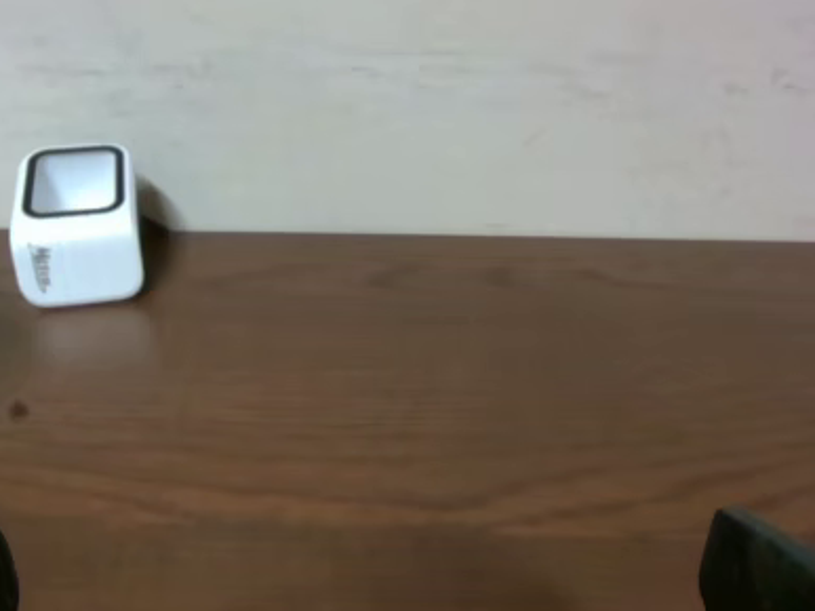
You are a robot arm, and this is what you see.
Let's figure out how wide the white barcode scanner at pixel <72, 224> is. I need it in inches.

approx. 3.3 in

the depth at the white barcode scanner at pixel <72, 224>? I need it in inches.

approx. 18.5 in

